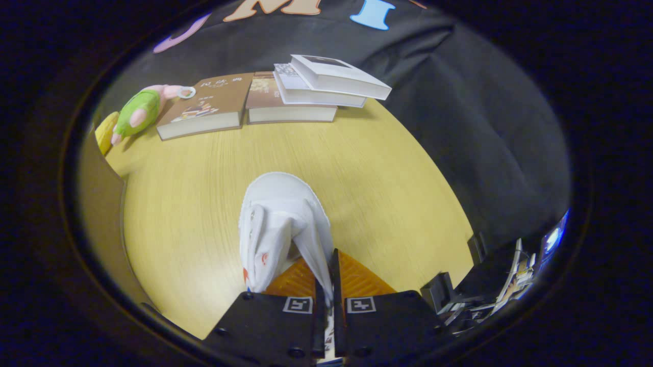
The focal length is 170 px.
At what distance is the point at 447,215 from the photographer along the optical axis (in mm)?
270

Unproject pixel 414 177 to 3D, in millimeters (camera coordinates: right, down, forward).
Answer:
(162, -27, 292)

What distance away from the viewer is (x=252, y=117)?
0.24 meters

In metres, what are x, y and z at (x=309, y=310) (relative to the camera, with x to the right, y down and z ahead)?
(-0.010, 0.064, 0.058)

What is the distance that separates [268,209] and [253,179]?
0.10m

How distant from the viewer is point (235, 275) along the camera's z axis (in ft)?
0.46

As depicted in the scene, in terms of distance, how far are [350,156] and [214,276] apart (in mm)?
280

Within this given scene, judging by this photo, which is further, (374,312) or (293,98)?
(293,98)

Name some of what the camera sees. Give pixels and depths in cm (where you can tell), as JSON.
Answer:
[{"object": "pale yellow wood-grain counter", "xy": [387, 178], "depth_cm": 27.0}, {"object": "tall tan panel", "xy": [99, 204]}, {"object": "brown-covered book", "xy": [204, 107], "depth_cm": 19.7}, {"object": "white fabric slipper", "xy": [278, 224]}]

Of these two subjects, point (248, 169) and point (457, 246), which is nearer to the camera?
point (248, 169)

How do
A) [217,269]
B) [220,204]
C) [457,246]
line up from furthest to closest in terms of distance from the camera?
[457,246]
[220,204]
[217,269]

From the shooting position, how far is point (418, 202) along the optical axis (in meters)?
0.26

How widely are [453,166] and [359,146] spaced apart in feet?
2.22

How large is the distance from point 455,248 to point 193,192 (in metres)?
0.44

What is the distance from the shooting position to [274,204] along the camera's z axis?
13.1 centimetres

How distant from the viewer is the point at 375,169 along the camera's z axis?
0.27 metres

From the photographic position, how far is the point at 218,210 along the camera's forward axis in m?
0.17

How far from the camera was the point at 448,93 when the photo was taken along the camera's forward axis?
0.53 meters
